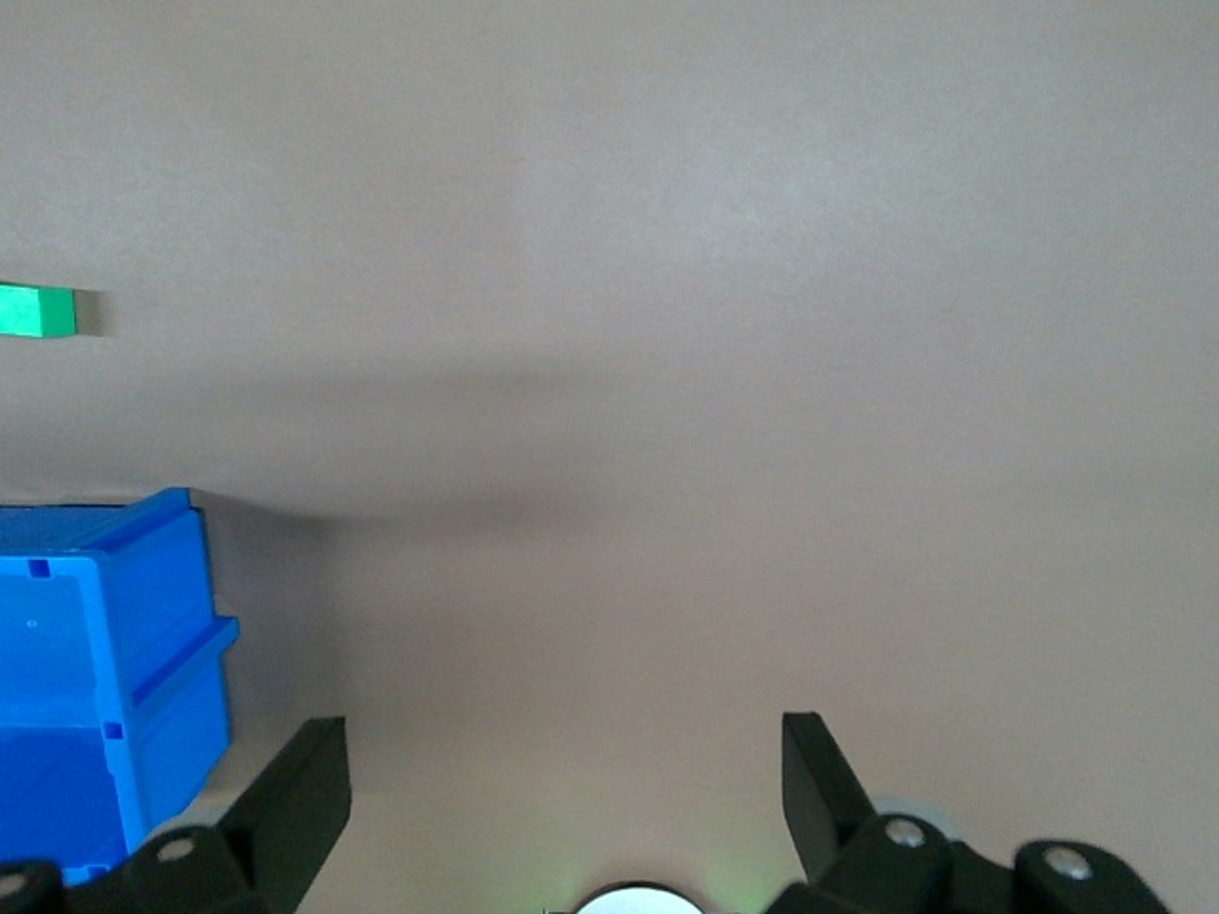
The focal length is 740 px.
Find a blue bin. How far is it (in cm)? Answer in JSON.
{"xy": [117, 638], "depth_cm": 47.5}
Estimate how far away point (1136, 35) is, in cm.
49.9
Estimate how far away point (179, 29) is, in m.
0.513
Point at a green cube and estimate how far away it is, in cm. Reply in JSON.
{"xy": [31, 309], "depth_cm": 52.1}
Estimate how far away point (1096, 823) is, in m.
0.658
